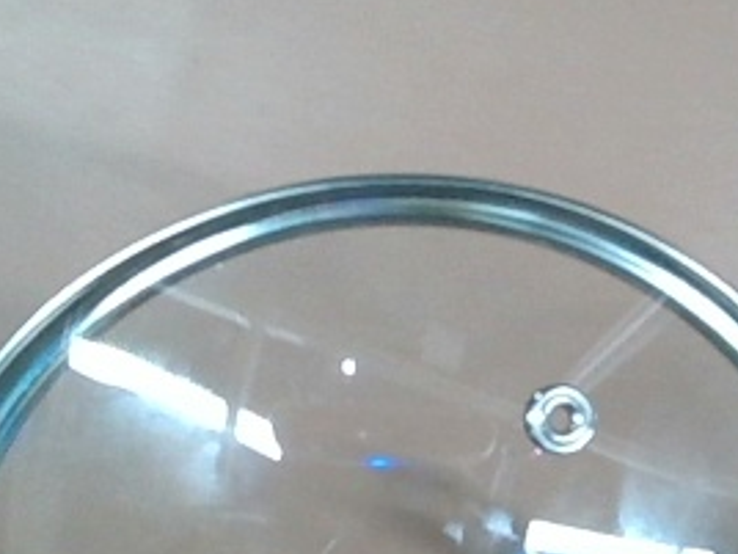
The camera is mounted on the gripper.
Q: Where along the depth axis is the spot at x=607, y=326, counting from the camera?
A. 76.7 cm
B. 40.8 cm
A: B
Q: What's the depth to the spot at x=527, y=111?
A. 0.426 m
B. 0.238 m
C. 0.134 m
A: A
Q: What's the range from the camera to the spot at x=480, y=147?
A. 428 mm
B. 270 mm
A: A
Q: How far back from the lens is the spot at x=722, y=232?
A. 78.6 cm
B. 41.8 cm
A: B
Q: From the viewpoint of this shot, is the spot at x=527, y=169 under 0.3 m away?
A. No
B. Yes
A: A
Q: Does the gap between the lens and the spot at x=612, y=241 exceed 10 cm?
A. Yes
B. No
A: A
